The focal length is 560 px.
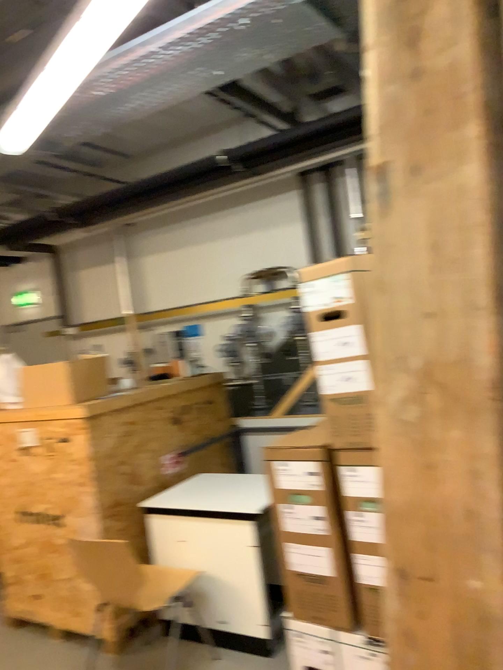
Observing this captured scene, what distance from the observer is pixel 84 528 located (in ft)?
10.6

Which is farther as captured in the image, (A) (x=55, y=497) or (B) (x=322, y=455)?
(A) (x=55, y=497)

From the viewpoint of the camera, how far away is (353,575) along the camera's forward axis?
187 cm

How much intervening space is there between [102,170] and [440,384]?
13.2 feet

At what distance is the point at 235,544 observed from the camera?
9.20 ft

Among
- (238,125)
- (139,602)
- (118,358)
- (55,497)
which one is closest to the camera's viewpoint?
(139,602)

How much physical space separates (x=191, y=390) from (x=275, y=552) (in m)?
1.48

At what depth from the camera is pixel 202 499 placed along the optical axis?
3094 millimetres

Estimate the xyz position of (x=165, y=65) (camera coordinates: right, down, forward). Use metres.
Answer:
(-0.37, -1.15, 2.44)

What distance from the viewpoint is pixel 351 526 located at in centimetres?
186

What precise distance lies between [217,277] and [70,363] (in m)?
1.85

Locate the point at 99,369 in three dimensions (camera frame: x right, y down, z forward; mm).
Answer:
(-929, 255, 3430)

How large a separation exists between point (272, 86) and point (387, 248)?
2.31 meters

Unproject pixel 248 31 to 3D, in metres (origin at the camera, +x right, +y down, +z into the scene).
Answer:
(-0.01, -1.20, 2.25)

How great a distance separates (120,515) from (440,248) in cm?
276

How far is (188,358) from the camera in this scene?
4512mm

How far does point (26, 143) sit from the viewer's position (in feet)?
9.72

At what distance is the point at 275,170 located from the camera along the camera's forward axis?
395 centimetres

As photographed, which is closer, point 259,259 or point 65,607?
point 65,607

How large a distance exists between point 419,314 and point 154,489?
2.67 m

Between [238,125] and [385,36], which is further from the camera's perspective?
[238,125]

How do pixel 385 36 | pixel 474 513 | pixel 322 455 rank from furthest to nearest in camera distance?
pixel 322 455 > pixel 385 36 > pixel 474 513

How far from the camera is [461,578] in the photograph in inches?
39.0
